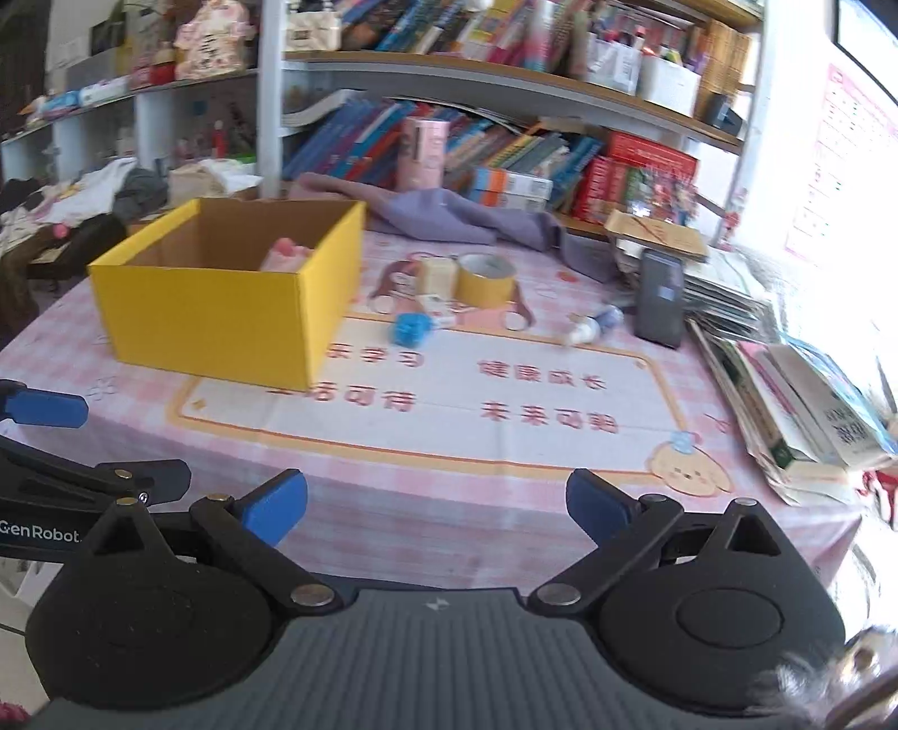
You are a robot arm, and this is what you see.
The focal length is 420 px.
Question: Camera distance of the blue block, in millimeters? Number only.
Answer: 438

Question: With the gripper opened to 90 mm, will the blue block fit between the fingers? (yes/no)
Answer: yes

Question: Which one is more in the foreground, the shelf books or the yellow box?
Answer: yellow box

